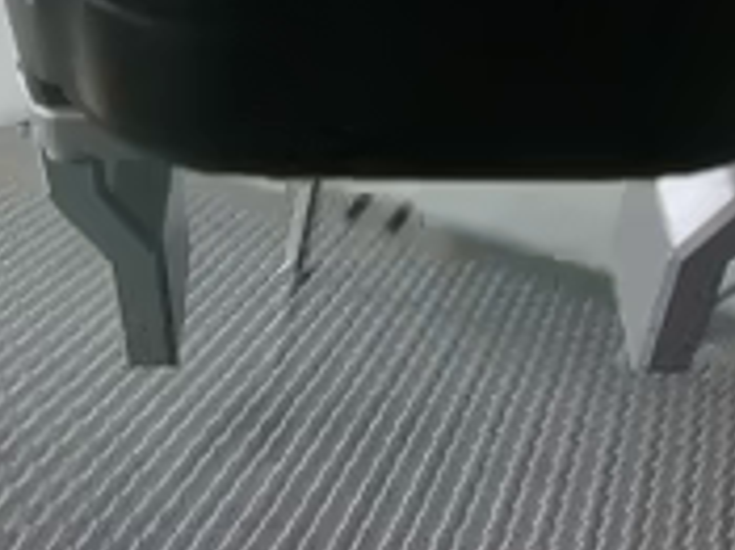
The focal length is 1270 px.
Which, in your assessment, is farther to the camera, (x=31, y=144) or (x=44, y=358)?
(x=31, y=144)

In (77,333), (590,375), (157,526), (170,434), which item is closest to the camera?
(157,526)

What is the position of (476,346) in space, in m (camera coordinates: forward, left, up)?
(0.747, -0.064, -0.042)

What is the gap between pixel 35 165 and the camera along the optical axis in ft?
2.720

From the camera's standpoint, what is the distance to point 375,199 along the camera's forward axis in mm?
905

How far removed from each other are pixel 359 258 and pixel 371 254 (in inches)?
0.45

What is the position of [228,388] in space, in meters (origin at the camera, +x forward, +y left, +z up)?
(0.647, 0.071, -0.058)

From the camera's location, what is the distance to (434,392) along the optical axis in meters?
0.687

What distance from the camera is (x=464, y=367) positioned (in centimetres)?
71.9

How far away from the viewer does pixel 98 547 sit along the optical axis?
0.517 meters

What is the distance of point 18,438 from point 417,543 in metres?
0.185

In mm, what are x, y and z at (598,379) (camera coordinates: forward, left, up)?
(741, -133, -60)

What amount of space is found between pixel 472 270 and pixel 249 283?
0.532 ft

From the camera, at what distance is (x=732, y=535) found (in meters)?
0.630

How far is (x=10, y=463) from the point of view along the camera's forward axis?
55.1 cm

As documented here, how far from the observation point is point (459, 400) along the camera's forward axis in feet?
2.255

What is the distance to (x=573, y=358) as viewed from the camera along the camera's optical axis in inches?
29.88

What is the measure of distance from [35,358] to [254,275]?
0.560 feet

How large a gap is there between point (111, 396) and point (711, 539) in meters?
0.298

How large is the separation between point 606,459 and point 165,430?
0.230 meters

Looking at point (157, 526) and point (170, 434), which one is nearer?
point (157, 526)

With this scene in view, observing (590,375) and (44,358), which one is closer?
(44,358)

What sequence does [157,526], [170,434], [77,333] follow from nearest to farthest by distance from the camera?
[157,526] < [170,434] < [77,333]
